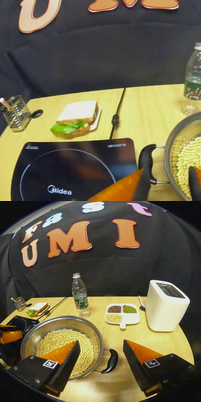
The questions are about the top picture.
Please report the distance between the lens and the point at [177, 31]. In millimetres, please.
Approximately 449 millimetres.

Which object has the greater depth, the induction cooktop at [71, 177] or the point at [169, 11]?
The point at [169, 11].

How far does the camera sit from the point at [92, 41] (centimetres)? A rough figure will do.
Approximately 54 centimetres.

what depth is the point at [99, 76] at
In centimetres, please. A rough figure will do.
Approximately 62 centimetres.

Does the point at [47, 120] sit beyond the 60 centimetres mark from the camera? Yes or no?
No.

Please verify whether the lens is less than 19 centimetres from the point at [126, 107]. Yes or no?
No.

